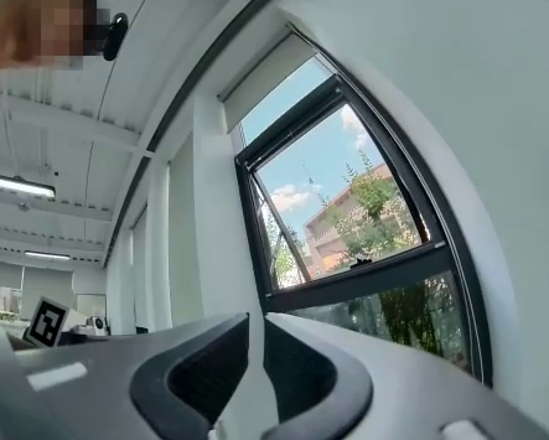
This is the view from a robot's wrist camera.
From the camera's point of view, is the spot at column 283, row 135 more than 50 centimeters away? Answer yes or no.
Yes.

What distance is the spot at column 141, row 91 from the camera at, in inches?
Somewhere near 47.1 inches.

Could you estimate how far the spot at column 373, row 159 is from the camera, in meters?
The depth is 0.630 meters.

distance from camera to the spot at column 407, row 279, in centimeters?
Depth: 48.8 centimeters.

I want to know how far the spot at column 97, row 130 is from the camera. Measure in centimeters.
The spot at column 97, row 130 sits about 120.6 centimeters away.

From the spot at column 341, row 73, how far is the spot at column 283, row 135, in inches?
Close to 15.7 inches.

